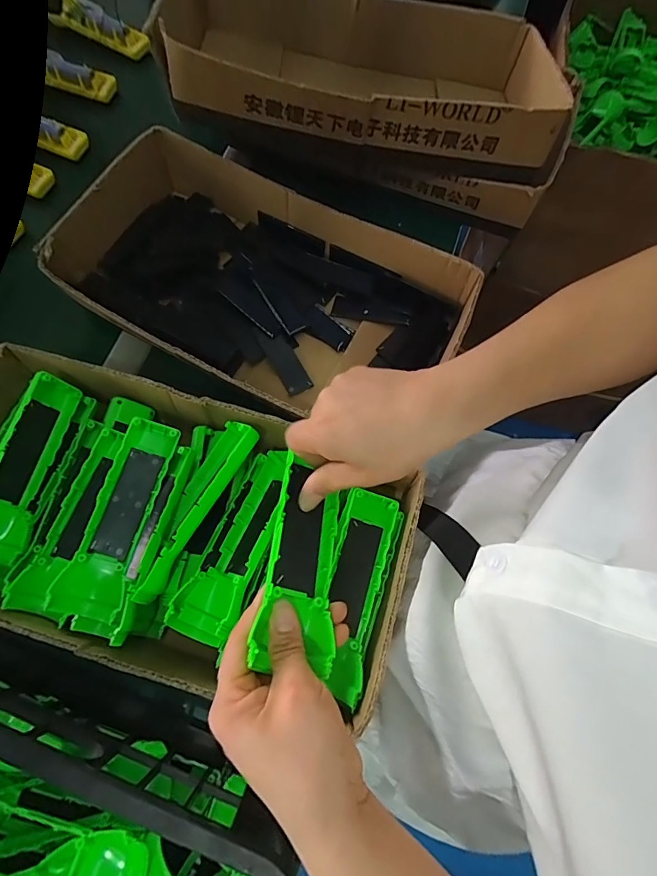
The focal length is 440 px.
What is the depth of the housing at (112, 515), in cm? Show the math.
Edge pixels: (173, 428), (72, 630)
Actual size ≈ 19.1 cm
Apparent size = √((173 − 72)² + (630 − 428)²) = 226 px
Depth = focal length × actual size / apparent size = 440 × 19.1 / 226 = 37.2 cm
